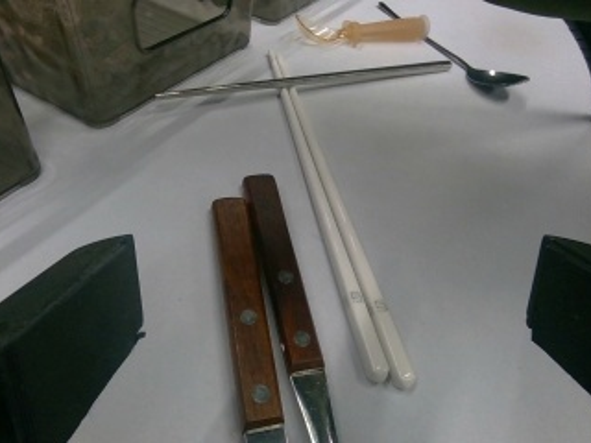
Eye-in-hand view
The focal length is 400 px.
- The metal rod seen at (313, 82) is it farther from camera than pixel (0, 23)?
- yes
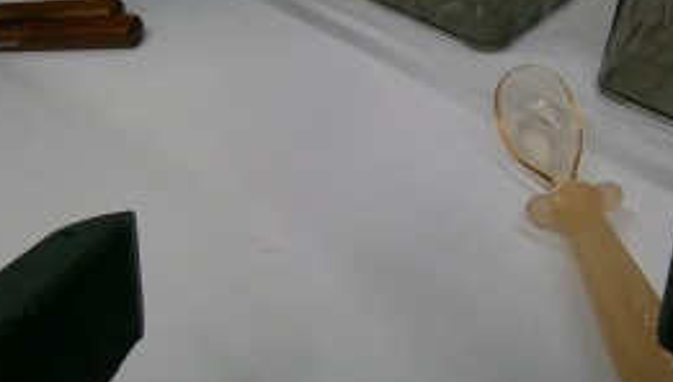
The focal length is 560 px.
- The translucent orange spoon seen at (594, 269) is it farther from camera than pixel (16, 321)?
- yes
